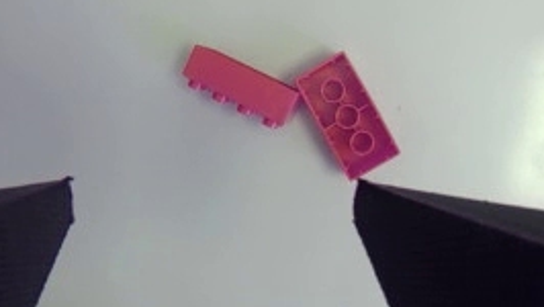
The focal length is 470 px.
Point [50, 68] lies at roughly thirty centimetres from the camera.
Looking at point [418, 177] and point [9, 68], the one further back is point [9, 68].
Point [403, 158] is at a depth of twenty-six centimetres.
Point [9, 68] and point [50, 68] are four centimetres apart.
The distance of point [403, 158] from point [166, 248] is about sixteen centimetres.
